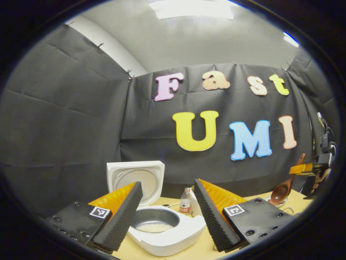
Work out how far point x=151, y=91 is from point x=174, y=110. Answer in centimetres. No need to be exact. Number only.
41

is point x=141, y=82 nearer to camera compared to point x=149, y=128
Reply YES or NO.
NO

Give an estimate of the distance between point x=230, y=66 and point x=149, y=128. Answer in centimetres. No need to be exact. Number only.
108

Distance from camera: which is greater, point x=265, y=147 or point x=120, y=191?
point x=265, y=147

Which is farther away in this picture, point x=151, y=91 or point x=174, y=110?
point x=151, y=91

